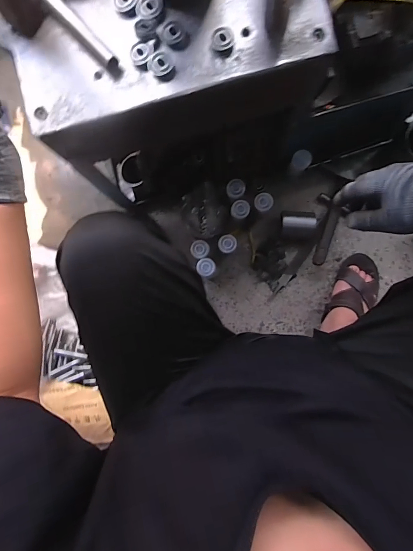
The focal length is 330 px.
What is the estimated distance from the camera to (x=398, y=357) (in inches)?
18.42

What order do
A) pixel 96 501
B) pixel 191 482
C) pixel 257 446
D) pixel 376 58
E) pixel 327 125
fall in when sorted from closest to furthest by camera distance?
pixel 96 501
pixel 191 482
pixel 257 446
pixel 376 58
pixel 327 125

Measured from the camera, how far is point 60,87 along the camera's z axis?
487 millimetres

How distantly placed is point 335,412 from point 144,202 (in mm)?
716

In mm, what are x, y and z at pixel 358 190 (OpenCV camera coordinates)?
(194, -108, 417)

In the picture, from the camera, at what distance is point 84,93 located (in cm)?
48.5

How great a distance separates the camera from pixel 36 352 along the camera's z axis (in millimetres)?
408

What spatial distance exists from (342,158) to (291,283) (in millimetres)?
374

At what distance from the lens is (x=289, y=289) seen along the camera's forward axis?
34.76 inches

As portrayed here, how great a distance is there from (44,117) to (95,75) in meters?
0.10

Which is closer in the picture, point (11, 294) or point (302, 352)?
point (11, 294)

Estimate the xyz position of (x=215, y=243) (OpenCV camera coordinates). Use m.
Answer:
(0.023, -0.080, 0.810)

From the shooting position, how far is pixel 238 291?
0.89 metres

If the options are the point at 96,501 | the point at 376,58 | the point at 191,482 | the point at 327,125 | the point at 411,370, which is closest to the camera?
the point at 96,501

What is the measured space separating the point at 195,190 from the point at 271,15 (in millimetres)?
449

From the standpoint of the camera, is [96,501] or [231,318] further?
[231,318]

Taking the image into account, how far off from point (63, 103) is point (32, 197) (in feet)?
1.73

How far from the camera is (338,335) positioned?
0.53 m

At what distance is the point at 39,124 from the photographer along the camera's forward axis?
0.49 meters

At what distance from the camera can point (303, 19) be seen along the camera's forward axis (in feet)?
1.55

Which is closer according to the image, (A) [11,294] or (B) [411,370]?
(A) [11,294]

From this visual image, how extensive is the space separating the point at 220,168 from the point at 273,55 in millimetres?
389

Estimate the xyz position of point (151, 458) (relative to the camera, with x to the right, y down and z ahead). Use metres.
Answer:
(-0.046, 0.152, 0.273)
